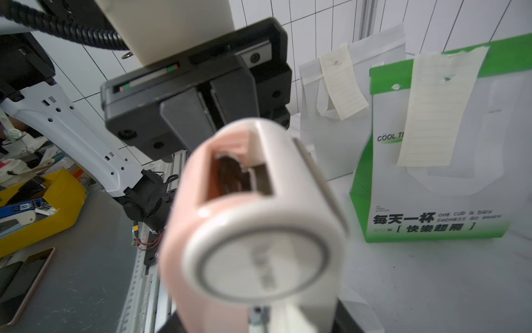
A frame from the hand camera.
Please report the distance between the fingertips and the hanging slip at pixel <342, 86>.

That's about 0.401 m.

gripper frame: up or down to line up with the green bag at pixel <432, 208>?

For pointing at the green bag at pixel <432, 208>, the required vertical shift in gripper coordinates is down.

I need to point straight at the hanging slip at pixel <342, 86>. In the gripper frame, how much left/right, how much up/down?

Move 0.173 m to the right and 0.053 m up.

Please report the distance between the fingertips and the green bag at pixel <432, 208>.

That's about 0.323 m.

